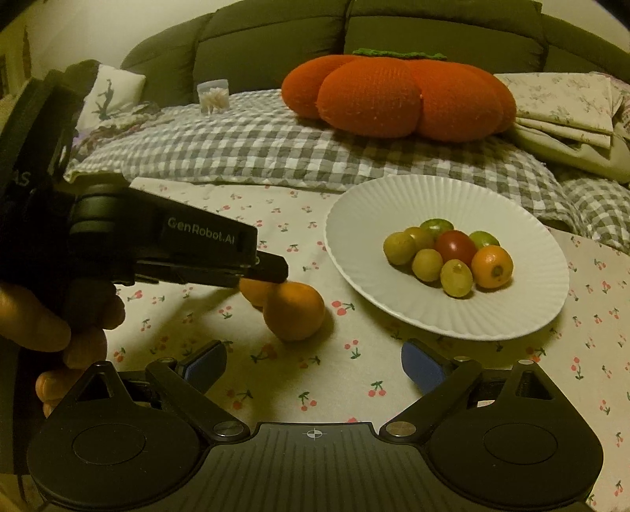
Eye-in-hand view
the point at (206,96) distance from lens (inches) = 21
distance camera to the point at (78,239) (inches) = 3
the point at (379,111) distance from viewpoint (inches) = 11
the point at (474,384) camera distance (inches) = 3
